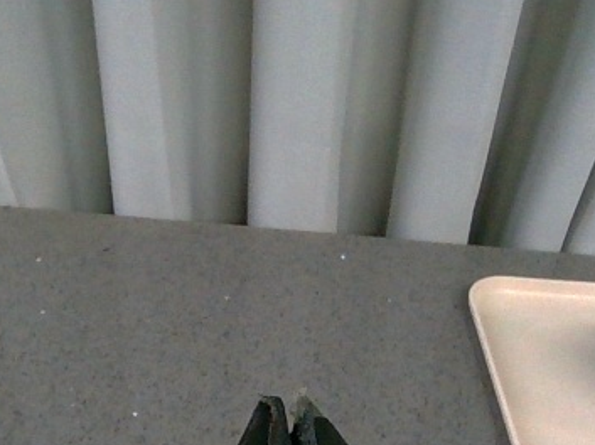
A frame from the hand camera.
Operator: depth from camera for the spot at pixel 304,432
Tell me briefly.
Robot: 8.7 cm, roughly.
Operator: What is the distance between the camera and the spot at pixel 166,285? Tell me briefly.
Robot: I'd estimate 54.2 cm.
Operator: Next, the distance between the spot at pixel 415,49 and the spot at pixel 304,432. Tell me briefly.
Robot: Estimated: 50.8 cm.
